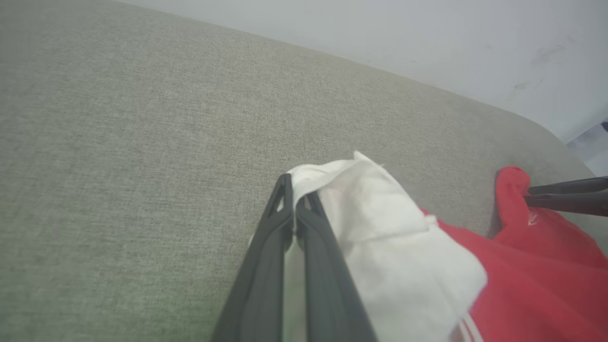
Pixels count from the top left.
<question>What is the true 3D distance from the spot at (384, 122) to the spot at (320, 25)? Answer in cm. Return JSON.</question>
<answer>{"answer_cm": 32.9}</answer>
<question>How far apart are the spot at (49, 316) and the spot at (140, 223) in real space, point to point? Answer in cm. Return JSON.</question>
<answer>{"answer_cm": 5.1}</answer>
<question>Estimate how far the spot at (228, 72) lies from the spot at (172, 198) in the physical scene. Answer in cm. Return JSON.</question>
<answer>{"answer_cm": 14.9}</answer>
<question>which one is more distant the spot at (228, 72) or the spot at (172, 198)
Return JSON.</question>
<answer>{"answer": "spot at (228, 72)"}</answer>
<question>Depth of the spot at (320, 25) from the viewer? Answer in cm. Return JSON.</question>
<answer>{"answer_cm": 47.8}</answer>
<question>From the camera's point of view, which is nearer: the spot at (140, 223) or the spot at (384, 122)? Return JSON.</question>
<answer>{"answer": "spot at (140, 223)"}</answer>
